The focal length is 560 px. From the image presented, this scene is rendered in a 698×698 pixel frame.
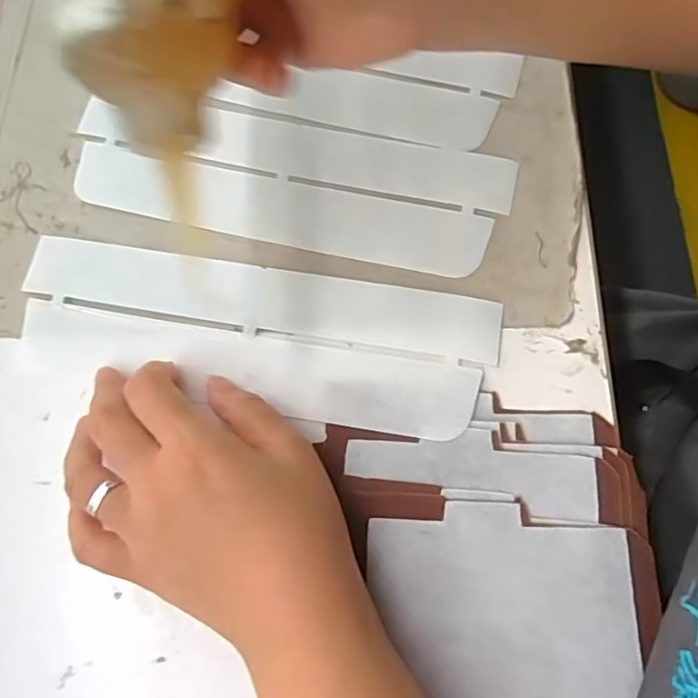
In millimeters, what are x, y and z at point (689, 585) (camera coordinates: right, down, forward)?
(112, 78, 183)

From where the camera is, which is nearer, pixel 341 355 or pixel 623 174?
pixel 341 355

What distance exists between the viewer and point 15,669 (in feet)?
0.744

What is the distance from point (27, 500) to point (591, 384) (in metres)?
0.257

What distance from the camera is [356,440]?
0.245m

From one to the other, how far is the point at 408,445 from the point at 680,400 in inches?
7.56

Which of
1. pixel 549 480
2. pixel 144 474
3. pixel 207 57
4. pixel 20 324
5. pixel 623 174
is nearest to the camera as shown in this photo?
pixel 207 57

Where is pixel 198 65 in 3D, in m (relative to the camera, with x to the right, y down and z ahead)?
(-0.048, -0.089, 0.176)

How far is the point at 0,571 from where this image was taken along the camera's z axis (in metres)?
0.239

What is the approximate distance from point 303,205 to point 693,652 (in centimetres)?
23.9

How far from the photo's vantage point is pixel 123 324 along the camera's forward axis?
0.265 meters

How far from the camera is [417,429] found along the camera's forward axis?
0.244m

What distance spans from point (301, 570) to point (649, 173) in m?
1.171

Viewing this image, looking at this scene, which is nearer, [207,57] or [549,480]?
[207,57]

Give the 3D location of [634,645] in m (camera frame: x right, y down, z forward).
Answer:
(0.110, 0.114, 0.214)

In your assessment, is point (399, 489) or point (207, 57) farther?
point (399, 489)

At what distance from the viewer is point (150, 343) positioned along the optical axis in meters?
0.263

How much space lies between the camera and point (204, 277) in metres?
0.270

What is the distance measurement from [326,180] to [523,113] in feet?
0.359

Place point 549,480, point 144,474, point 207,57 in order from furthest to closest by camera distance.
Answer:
point 549,480
point 144,474
point 207,57

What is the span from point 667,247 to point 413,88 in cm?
110.5

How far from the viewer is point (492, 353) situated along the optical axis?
254mm

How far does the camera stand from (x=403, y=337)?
10.11 inches
